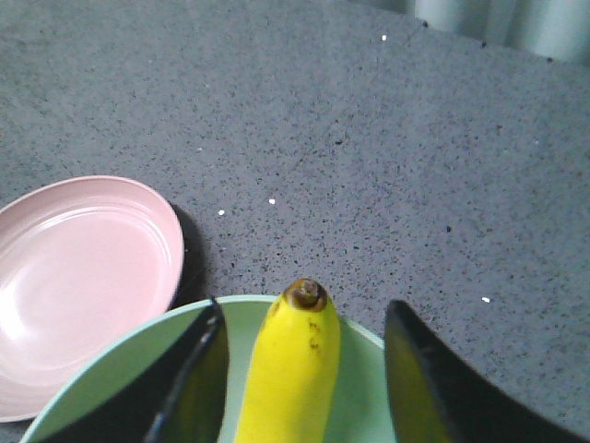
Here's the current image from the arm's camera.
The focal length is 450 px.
how far away is point (325, 278) from the camera in this shot
Answer in inches.
13.0 inches
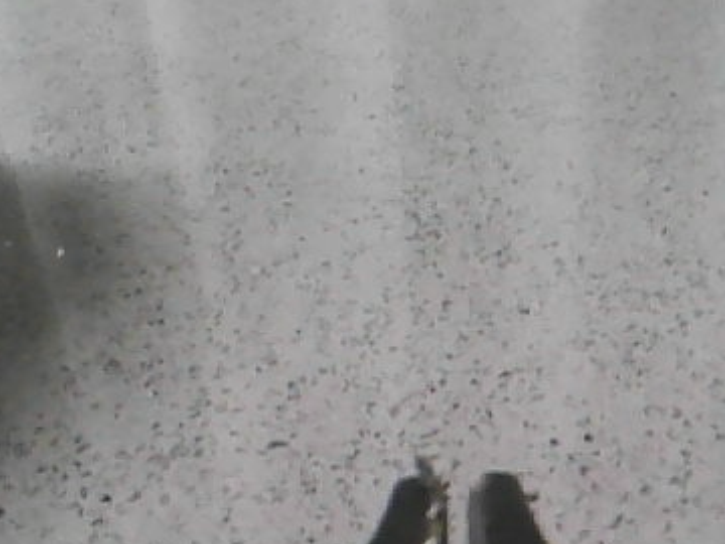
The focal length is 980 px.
how far away is point (93, 538) from the camera in this shot
Answer in inches.
7.7 inches
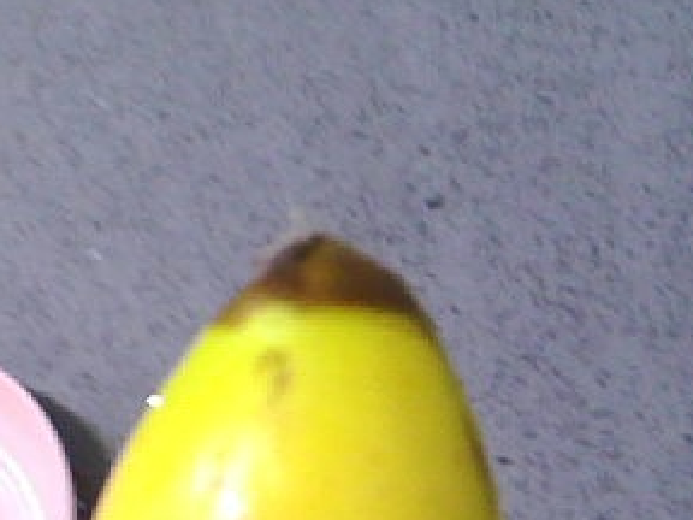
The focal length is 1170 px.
how far away is point (275, 61) from the camera in this shot
Answer in inches.
20.3 inches
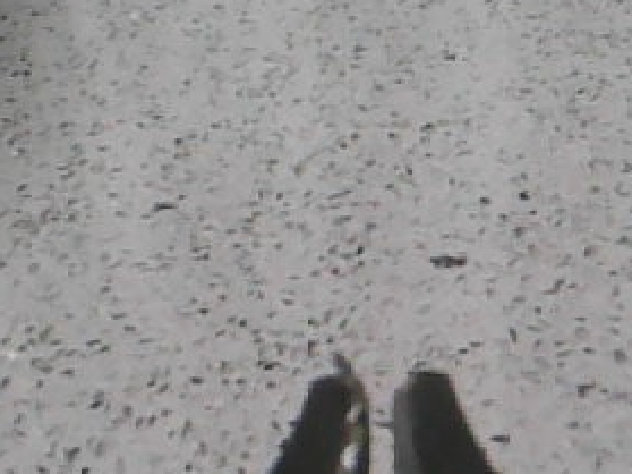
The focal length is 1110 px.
how far away is point (578, 227) from the camera in this shot
Answer in inches.
7.7 inches
